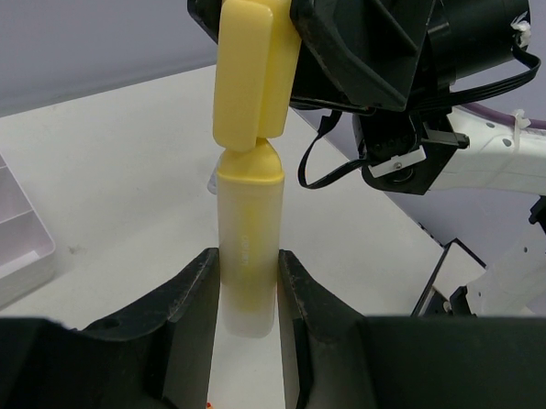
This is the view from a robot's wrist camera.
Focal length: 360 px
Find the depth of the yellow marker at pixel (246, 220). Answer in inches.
approx. 4.9 in
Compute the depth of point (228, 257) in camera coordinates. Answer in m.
approx. 0.137 m
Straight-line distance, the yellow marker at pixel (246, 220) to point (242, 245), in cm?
approx. 1.1 cm
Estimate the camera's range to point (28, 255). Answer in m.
approx. 0.441 m
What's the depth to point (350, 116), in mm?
approx. 883 mm
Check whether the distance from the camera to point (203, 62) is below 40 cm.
no
